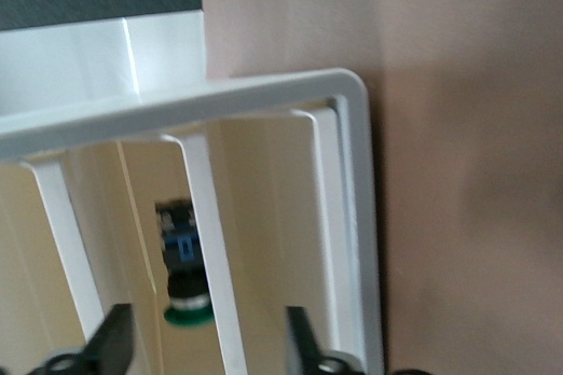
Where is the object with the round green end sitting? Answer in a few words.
In a compartment of the bin
In the direction the fingers point, how far is the green-capped button at x=183, y=285 ahead of the jaws (cm)?
8.5 centimetres
Is the green-capped button at x=183, y=285 on the gripper's right or left side?
Left
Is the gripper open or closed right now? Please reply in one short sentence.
The gripper is open.
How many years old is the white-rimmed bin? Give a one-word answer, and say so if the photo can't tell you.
Unknown
